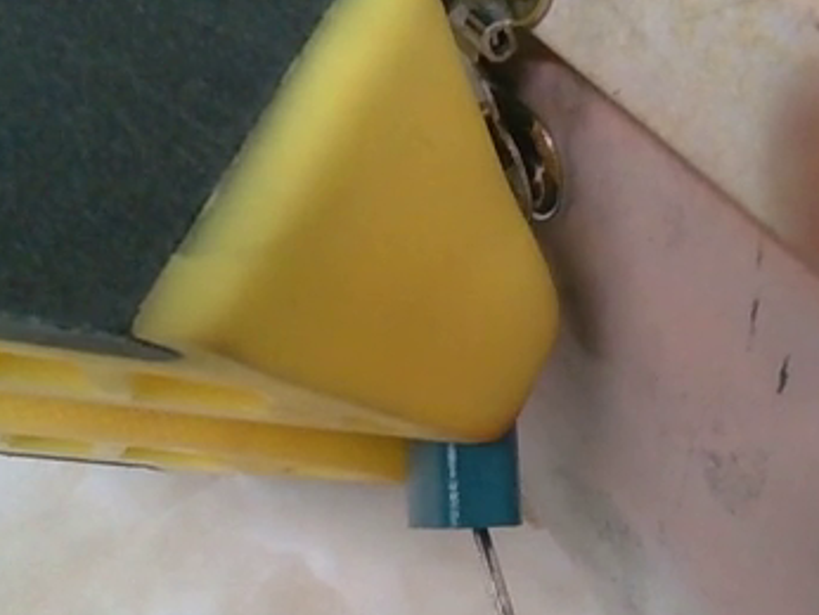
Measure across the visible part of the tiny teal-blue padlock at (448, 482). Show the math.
Actual span ≈ 1.1 cm
Endpoints: (407, 485), (518, 478)
Span in pixels = sqrt((518 - 407)^2 + (485 - 478)^2) = 111 px
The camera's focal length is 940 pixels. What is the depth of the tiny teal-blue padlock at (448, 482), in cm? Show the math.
Depth = focal length * actual span / span in pixels = 940 * 1.1 / 111 = 9.3 cm
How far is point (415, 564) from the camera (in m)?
0.172
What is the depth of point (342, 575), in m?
0.171
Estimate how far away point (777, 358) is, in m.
0.076
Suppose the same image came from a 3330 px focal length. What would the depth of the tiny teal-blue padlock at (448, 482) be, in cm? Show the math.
Depth = focal length * actual span / span in pixels = 3330 * 1.1 / 111 = 33.0 cm
